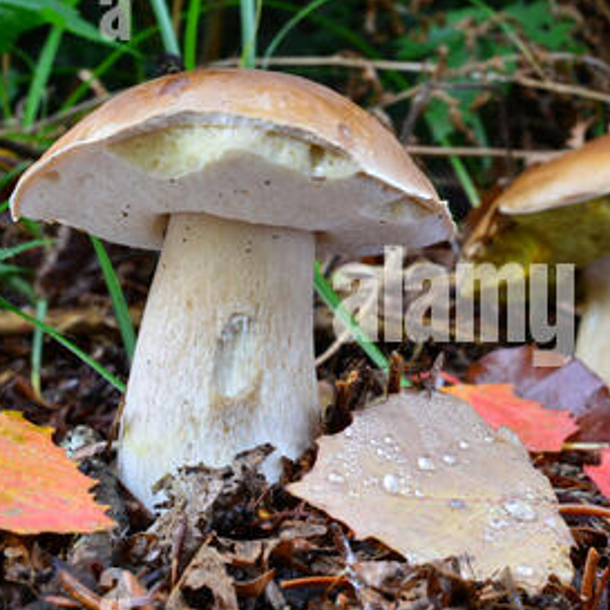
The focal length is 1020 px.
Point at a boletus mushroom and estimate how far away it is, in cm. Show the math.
Pixel: (231, 249)
Endpoints: (155, 503), (258, 74)
Span in the image = sqrt((258 - 155)**2 + (503 - 74)**2) = 441 px
Actual span ~ 11.2 cm
Depth = focal length * actual span / span in the image = 1020 * 11.2 / 441 = 25.9 cm
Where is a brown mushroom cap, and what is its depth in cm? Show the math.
Pixel: (240, 168)
Endpoints: (30, 168), (432, 186)
Span in the image = sqrt((432 - 30)**2 + (186 - 168)**2) = 402 px
Actual span ~ 9.3 cm
Depth = focal length * actual span / span in the image = 1020 * 9.3 / 402 = 23.6 cm
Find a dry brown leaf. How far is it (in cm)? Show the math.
Pixel: (441, 490)
Endpoints: (318, 441), (570, 544)
Span in the image = sqrt((570 - 318)**2 + (544 - 441)**2) = 272 px
Actual span ~ 6.4 cm
Depth = focal length * actual span / span in the image = 1020 * 6.4 / 272 = 24.0 cm
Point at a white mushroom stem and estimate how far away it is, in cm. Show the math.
Pixel: (222, 351)
Endpoints: (153, 506), (260, 226)
Span in the image = sqrt((260 - 153)**2 + (506 - 226)**2) = 300 px
Actual span ~ 7.8 cm
Depth = focal length * actual span / span in the image = 1020 * 7.8 / 300 = 26.5 cm
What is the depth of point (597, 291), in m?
0.449
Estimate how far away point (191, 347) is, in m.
0.265
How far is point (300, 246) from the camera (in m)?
0.273
